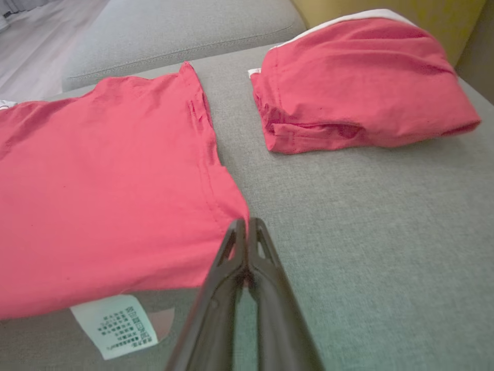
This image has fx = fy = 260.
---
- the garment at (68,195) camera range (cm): 20.5
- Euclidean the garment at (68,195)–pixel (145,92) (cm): 15.6
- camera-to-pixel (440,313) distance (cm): 14.1
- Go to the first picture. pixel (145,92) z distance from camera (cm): 30.4
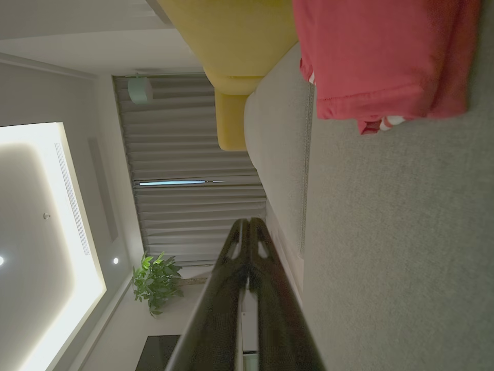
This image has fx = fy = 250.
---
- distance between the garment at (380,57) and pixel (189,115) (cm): 363.8
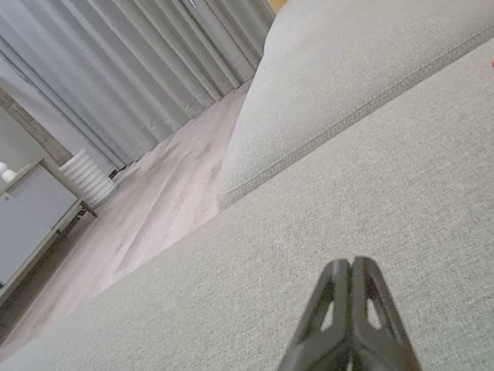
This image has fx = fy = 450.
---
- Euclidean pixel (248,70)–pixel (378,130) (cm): 348.2
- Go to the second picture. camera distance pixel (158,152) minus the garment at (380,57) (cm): 354.6
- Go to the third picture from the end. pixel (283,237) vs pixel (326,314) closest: pixel (326,314)
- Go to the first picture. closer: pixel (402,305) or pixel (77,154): pixel (402,305)
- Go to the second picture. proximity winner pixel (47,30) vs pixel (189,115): pixel (47,30)
